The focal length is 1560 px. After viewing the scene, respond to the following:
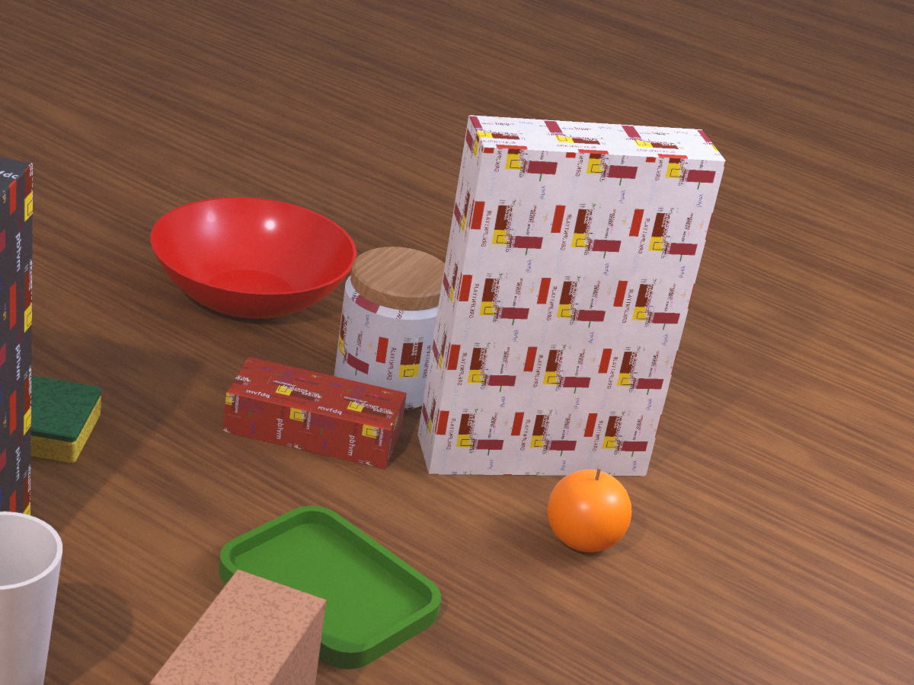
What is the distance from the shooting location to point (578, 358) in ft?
3.859

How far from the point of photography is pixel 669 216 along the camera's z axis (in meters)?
1.125

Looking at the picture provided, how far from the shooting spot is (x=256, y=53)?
6.275ft

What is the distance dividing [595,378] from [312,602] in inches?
13.62

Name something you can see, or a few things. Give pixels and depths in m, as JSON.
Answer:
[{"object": "jar", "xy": [390, 320], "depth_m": 1.226}]

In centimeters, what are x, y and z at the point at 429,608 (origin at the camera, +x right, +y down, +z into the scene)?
(-1.8, 17.9, 105.2)

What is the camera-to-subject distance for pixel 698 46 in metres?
2.179

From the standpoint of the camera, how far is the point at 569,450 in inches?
48.06

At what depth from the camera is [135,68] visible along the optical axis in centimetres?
181.8

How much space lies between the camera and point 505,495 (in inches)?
47.26

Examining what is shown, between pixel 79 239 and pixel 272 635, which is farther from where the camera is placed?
pixel 79 239

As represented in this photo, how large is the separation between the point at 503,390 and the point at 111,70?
2.742 feet

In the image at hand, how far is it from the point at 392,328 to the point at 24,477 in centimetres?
32.6

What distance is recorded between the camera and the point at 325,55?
6.364ft

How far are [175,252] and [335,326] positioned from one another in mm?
161

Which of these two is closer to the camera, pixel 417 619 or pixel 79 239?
pixel 417 619

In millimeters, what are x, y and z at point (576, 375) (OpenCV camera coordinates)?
(91, 25, 1184)

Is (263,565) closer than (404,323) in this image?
Yes
